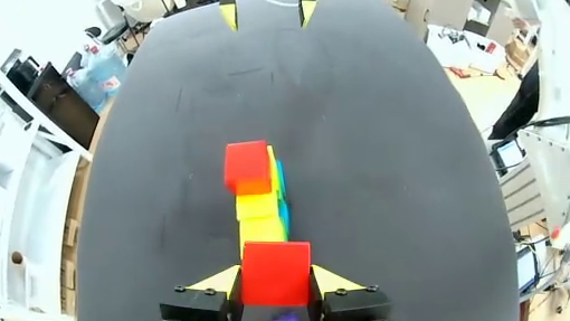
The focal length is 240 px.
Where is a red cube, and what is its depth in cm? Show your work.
Pixel: (275, 271)
Edge pixels: (241, 274), (310, 274)
Span in pixels = 310 - 241 = 69 px
Actual span: about 3.1 cm
Distance from the camera = focal length * actual span / span in pixels = 240 * 3.1 / 69 = 10.8 cm
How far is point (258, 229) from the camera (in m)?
0.17
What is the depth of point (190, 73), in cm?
39.4
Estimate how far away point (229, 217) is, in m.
0.27
